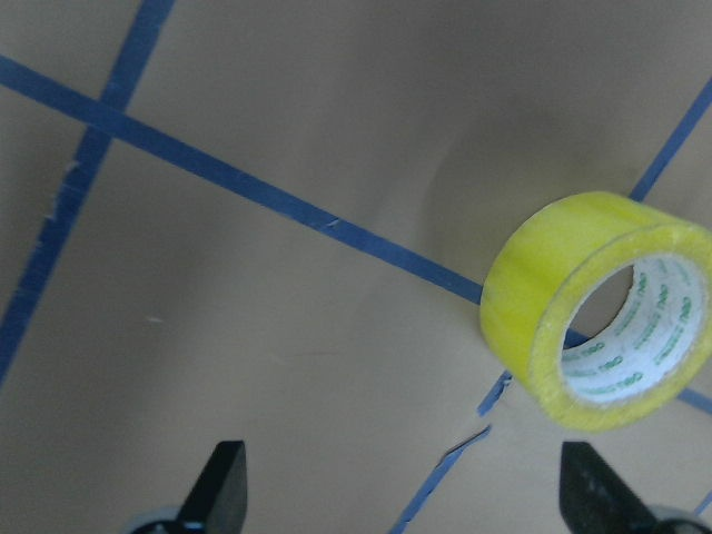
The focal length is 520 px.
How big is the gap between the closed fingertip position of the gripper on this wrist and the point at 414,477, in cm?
16.9

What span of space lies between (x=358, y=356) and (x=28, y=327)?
0.151 m

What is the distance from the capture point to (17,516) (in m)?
0.255

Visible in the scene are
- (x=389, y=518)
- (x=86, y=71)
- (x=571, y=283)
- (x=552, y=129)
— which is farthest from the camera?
(x=389, y=518)

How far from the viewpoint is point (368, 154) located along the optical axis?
0.228 meters

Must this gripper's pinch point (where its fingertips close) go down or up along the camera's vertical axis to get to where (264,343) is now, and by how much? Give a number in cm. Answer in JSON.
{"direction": "up", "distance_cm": 2.1}

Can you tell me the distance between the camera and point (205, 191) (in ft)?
0.711

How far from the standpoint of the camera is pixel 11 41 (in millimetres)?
181

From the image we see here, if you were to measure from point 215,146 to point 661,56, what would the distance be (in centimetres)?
21.1

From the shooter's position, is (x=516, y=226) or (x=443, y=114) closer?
(x=443, y=114)

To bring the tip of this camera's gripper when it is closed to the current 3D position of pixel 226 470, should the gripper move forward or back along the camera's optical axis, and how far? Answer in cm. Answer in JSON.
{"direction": "back", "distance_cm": 3.2}

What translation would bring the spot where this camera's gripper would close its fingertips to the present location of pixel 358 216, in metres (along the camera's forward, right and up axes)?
(0.077, -0.013, 0.082)

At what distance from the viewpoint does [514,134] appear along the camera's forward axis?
0.241 meters

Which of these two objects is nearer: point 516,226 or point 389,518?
point 516,226

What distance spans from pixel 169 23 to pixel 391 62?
8.7 centimetres

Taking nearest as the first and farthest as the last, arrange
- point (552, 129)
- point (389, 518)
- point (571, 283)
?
point (571, 283) < point (552, 129) < point (389, 518)

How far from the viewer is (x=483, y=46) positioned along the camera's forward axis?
0.222 m

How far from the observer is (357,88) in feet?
0.708

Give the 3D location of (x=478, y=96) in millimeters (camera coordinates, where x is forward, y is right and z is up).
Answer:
(230, 53, 77)

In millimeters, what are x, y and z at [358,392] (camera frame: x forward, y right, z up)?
(277, 0, -66)

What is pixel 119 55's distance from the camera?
0.624 feet

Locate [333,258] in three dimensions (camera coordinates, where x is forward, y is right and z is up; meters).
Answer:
(0.243, -0.012, 0.005)

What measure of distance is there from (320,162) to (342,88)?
32 millimetres

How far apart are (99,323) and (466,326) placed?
7.07 inches

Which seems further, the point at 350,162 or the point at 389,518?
the point at 389,518

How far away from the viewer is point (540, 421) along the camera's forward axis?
322 millimetres

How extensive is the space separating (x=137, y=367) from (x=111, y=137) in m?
0.105
